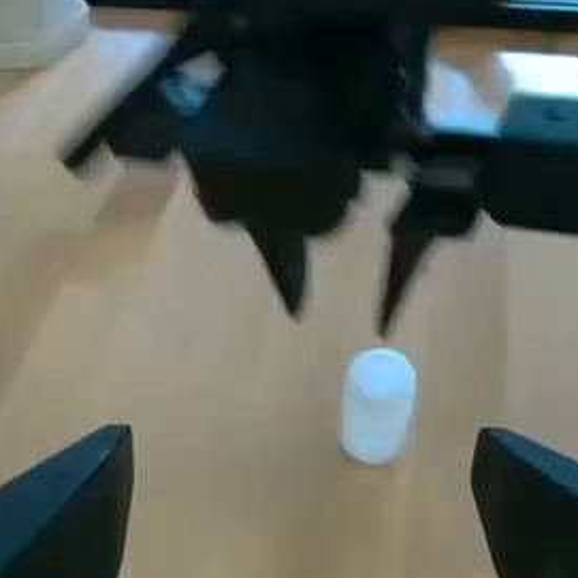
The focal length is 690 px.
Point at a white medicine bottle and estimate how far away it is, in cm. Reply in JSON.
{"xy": [376, 406], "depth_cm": 32.4}
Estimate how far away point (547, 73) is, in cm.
57.6
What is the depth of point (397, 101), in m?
0.23
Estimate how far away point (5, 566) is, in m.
0.06
